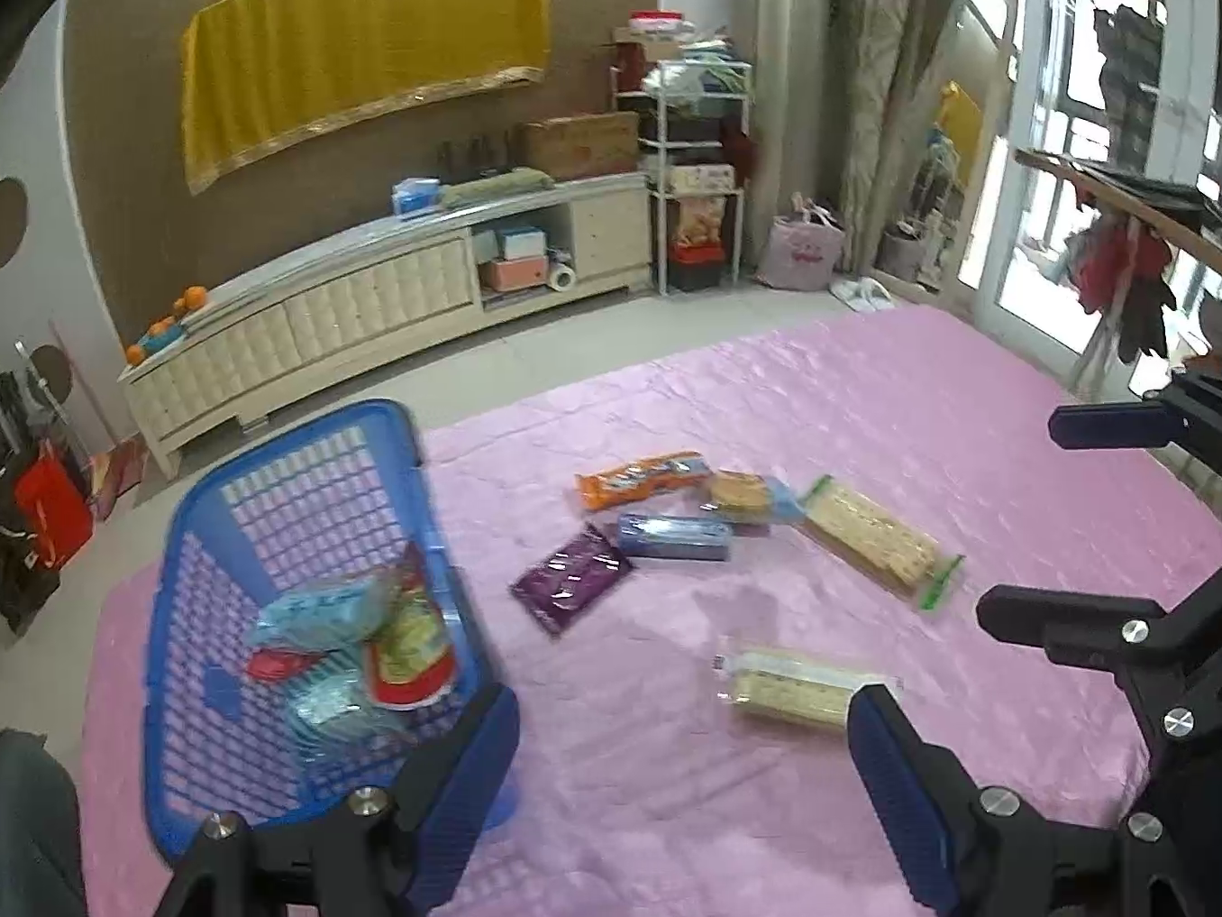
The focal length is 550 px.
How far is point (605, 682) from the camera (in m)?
0.326
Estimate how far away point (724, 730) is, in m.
0.304
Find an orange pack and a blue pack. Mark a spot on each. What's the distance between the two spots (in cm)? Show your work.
Orange pack: pixel (641, 479), depth: about 41.7 cm
Blue pack: pixel (674, 539), depth: about 38.7 cm
Gap across the image: about 5.2 cm
Depth gap = 41.7 - 38.7 = 3.0 cm
Distance = sqrt(gap across the image^2 + depth gap^2) = sqrt(5.2^2 + 3.0^2) = 6.0 cm
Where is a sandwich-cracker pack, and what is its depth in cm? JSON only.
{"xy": [744, 494], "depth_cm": 39.6}
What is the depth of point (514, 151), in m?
1.418
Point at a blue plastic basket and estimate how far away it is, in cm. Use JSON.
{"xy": [222, 515], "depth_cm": 27.5}
